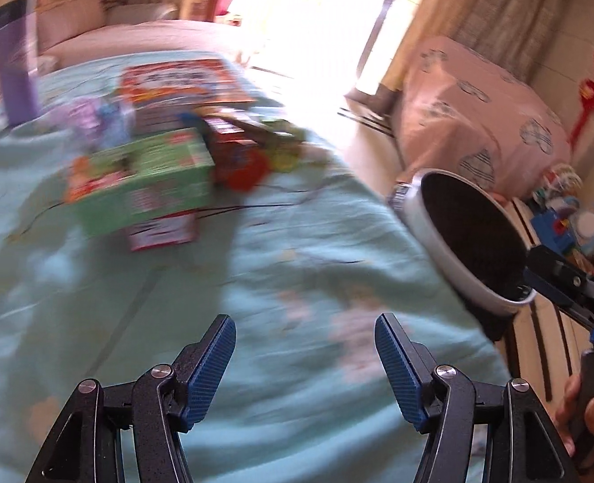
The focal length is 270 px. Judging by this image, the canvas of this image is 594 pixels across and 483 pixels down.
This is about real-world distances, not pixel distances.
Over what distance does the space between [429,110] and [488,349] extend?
1308mm

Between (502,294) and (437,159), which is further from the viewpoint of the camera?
(437,159)

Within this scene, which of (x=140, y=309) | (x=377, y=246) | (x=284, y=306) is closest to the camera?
(x=140, y=309)

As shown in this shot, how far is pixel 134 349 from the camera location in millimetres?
127

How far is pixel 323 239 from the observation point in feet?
0.719

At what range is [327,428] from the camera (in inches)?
4.97

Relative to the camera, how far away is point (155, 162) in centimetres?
14.0

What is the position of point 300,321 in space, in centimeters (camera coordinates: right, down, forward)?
(0.2, 5.1, 16.9)

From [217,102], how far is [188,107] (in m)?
0.034

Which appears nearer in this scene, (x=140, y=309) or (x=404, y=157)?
(x=140, y=309)

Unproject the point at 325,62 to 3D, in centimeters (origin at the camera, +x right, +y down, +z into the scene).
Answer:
(29.7, -192.7, 248.7)

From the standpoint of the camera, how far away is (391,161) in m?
1.475

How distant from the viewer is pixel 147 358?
12.7 centimetres

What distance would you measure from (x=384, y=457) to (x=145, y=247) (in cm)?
20.5

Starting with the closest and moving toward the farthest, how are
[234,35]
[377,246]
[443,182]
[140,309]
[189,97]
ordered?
[140,309] → [377,246] → [189,97] → [443,182] → [234,35]

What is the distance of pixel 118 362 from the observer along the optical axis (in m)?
0.119

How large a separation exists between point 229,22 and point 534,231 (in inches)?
134.89

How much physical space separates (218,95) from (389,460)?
1.240 ft

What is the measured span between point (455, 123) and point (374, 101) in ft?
3.526

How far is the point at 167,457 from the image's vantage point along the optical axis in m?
0.042

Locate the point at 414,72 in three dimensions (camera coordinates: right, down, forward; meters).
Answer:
(0.751, -1.096, 1.403)

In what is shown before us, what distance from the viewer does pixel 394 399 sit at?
0.144 meters

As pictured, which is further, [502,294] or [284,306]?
[502,294]
